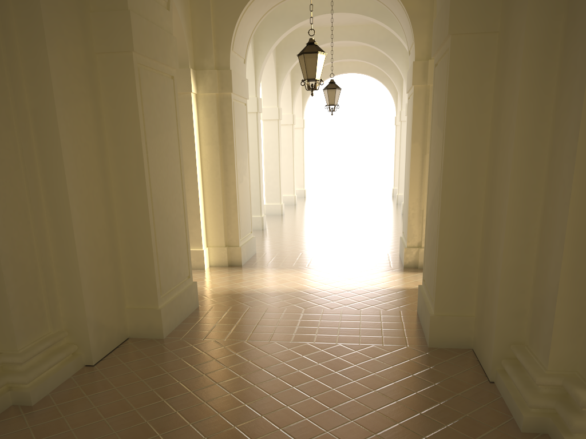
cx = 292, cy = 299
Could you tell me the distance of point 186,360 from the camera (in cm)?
608

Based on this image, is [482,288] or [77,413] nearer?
[77,413]

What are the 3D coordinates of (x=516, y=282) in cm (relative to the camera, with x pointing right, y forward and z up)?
(224, 501, 17)

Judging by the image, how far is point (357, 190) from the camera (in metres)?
30.8

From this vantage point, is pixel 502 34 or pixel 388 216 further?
pixel 388 216

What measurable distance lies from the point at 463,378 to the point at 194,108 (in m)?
7.62

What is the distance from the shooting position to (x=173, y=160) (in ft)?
23.5

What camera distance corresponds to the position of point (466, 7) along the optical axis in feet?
17.1

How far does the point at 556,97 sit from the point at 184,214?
5162 mm

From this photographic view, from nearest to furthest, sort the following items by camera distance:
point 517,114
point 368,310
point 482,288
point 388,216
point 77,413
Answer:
point 517,114
point 77,413
point 482,288
point 368,310
point 388,216

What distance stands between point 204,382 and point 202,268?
222 inches

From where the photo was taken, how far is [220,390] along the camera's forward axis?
5299mm

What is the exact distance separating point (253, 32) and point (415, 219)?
213 inches

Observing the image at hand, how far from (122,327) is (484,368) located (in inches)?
180

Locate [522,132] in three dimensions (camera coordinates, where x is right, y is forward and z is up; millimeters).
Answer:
(2117, 4618, 1541)

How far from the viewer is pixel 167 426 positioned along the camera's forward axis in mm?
4621

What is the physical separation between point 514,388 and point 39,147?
5452mm

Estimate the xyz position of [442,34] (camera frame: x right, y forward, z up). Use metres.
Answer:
(1.71, 5.73, 3.04)

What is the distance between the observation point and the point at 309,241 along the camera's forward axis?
547 inches

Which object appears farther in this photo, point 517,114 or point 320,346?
point 320,346

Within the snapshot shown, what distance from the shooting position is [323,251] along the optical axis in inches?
490

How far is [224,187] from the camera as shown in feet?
35.1

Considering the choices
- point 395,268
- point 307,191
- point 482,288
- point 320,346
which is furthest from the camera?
point 307,191
